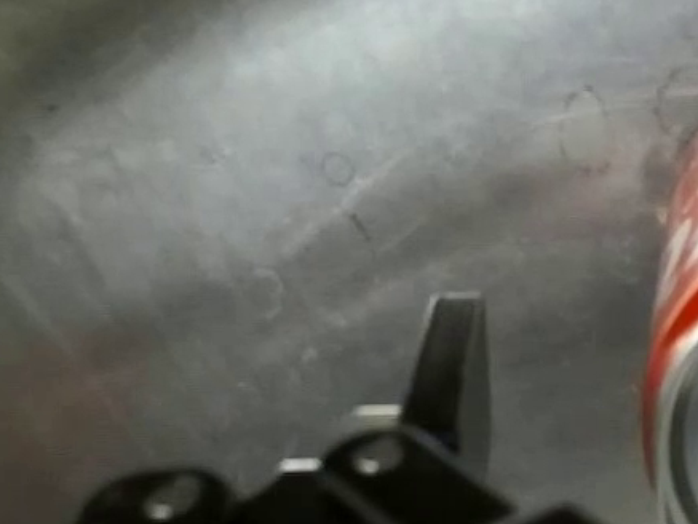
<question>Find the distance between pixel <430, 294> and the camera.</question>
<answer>26 cm</answer>
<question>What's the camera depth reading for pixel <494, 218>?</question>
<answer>25 cm</answer>
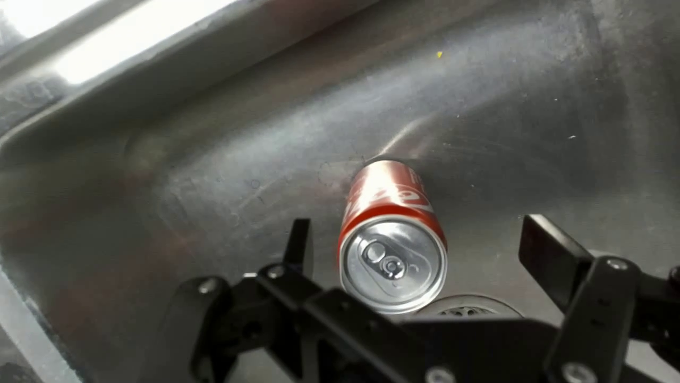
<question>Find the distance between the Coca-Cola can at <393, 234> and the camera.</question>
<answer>17 cm</answer>
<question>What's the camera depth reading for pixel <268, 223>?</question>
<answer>30 cm</answer>
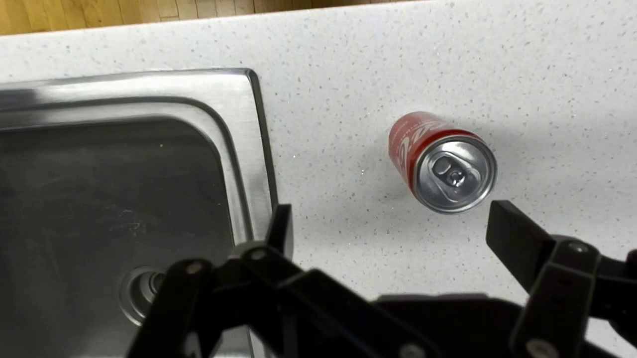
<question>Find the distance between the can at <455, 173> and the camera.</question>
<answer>24 cm</answer>
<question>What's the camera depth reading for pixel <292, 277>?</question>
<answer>10 cm</answer>
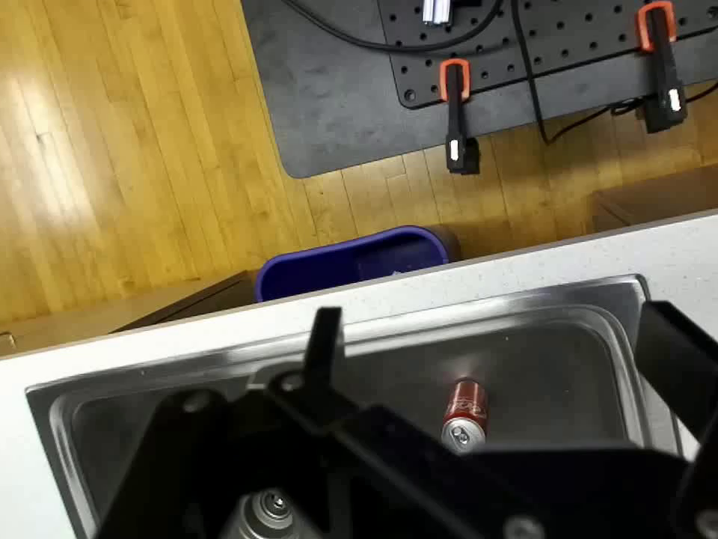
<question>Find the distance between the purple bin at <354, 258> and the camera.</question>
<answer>129 cm</answer>
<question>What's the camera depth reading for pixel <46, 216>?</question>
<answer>172 cm</answer>
